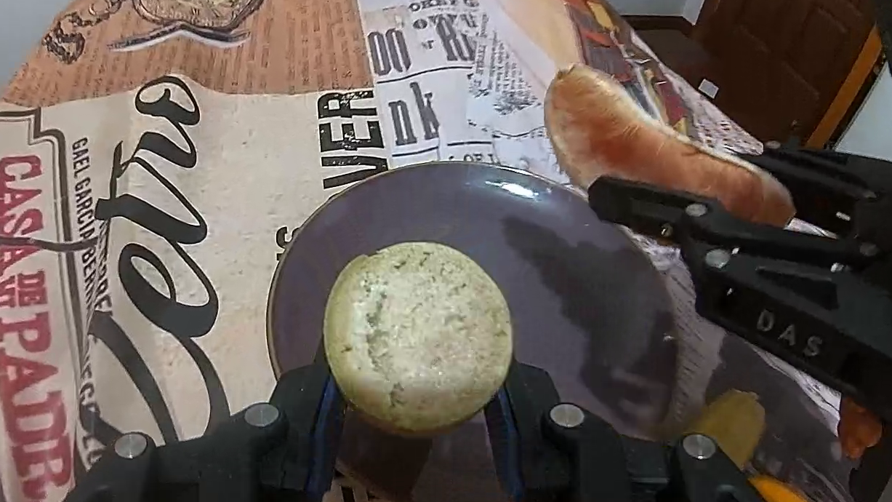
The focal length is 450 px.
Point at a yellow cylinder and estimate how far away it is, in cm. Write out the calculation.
Location: (418, 346)
Edges: (329, 367), (508, 308)
Size in pixels = √((508 − 329)² + (367 − 308)²) = 188 px
Actual size ≈ 3.9 cm
Depth = focal length × actual size ÷ size in pixels = 450 × 3.9 ÷ 188 = 9.3 cm
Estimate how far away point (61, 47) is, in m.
0.272
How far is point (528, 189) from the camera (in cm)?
25.3
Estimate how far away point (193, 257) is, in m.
0.217
